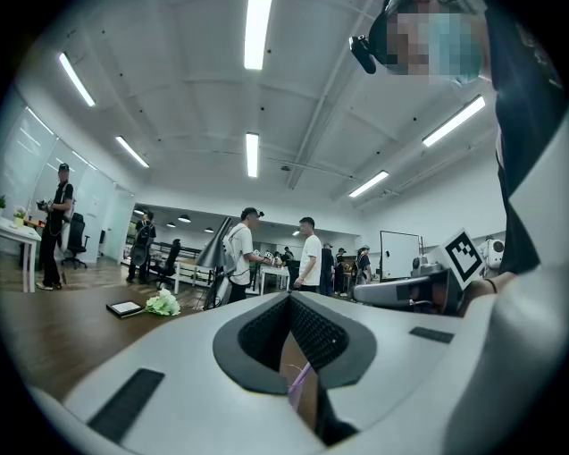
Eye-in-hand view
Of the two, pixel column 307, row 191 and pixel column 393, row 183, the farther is pixel column 307, row 191.
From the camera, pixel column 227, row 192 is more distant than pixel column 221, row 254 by 3.34 meters.
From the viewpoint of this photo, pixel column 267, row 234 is 5.14 meters away.
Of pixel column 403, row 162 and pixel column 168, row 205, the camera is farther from pixel column 168, row 205.
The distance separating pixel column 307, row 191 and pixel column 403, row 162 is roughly 2.87 meters.
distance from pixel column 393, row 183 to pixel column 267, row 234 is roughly 4.48 meters
